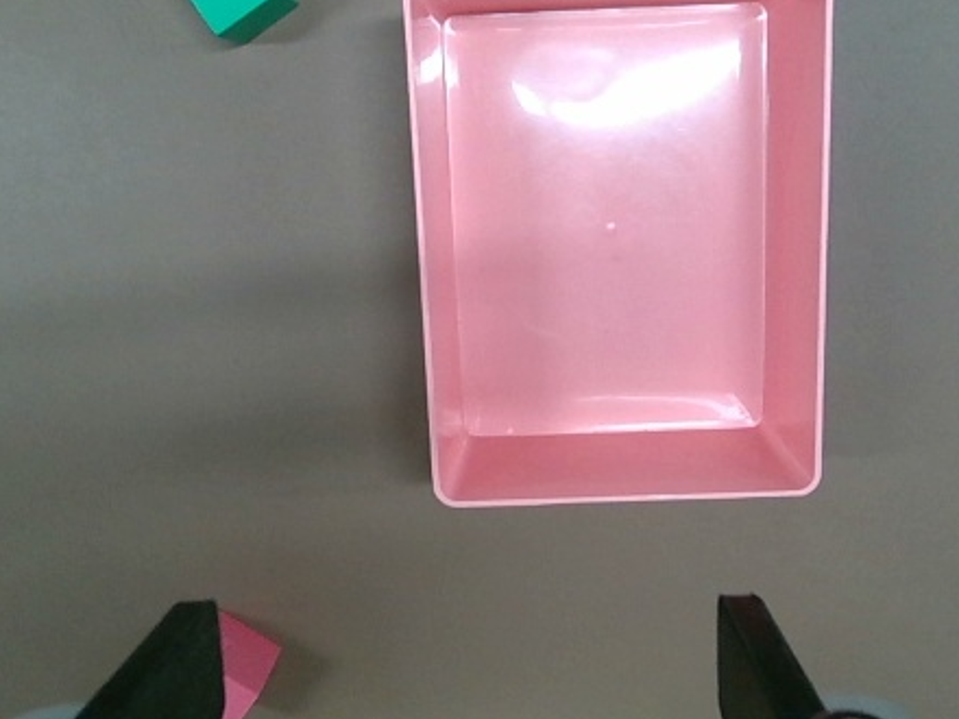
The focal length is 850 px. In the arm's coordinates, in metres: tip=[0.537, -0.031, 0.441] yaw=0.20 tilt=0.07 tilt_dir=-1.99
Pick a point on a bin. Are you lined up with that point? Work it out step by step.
Bin: pixel (423, 234)
Spot straight below the gripper: (530, 277)
Error right in the picture ≈ -0.059 m
Error up in the picture ≈ 0.041 m
Picture right, in the arm's axes = (cos(yaw), sin(yaw)) = (cos(0.20), sin(0.20)) = (0.980, 0.199)
Picture up, in the arm's axes = (-sin(yaw), cos(yaw)) = (-0.199, 0.980)
Move = error right * picture right + error up * picture up = -0.059 * (0.980, 0.199) + 0.041 * (-0.199, 0.980) = (-0.066, 0.028) m
Target = tip + move = (0.537, -0.031) + (-0.066, 0.028) = (0.471, -0.003) m
Distance to move = sqrt((-0.066)^2 + 0.028^2) = 0.072 m
Lined up (within 0.02 m)? 0.072 >= 0.02, so no
